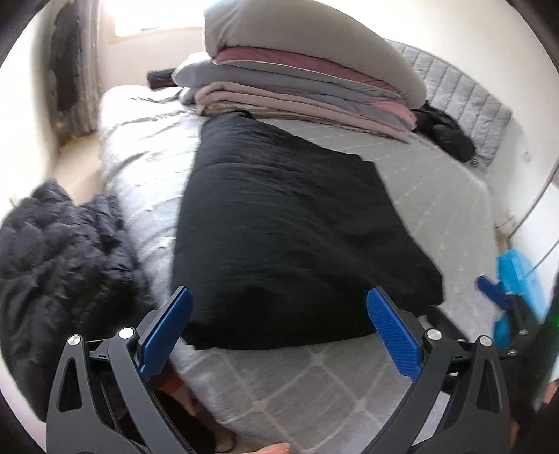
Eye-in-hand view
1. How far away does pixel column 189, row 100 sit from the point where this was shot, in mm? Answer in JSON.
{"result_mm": 651}
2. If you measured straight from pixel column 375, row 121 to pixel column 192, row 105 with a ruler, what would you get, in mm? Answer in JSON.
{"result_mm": 700}
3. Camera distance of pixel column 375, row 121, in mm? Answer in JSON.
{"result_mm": 709}
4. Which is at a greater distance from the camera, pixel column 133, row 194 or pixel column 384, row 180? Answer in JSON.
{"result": "pixel column 384, row 180"}
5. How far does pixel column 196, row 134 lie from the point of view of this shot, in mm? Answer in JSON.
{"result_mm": 489}
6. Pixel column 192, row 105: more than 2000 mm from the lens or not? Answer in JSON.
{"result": false}
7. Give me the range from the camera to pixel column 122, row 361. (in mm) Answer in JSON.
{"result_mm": 47}
